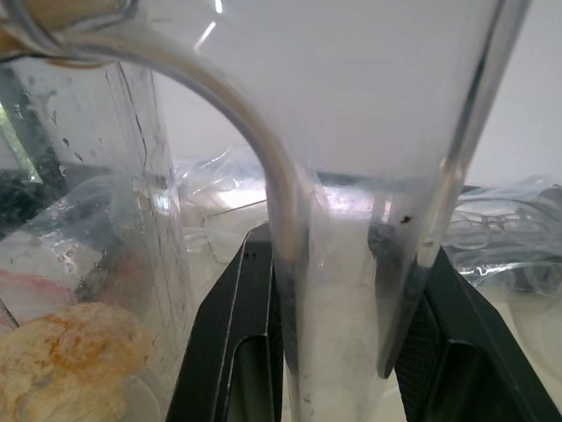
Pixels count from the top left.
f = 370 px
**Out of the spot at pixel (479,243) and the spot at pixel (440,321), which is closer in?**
spot at pixel (440,321)

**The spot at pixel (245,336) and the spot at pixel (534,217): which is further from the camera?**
spot at pixel (534,217)

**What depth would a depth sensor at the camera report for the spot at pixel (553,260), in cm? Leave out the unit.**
37.1

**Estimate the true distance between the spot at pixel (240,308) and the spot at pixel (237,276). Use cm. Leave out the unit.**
0.8

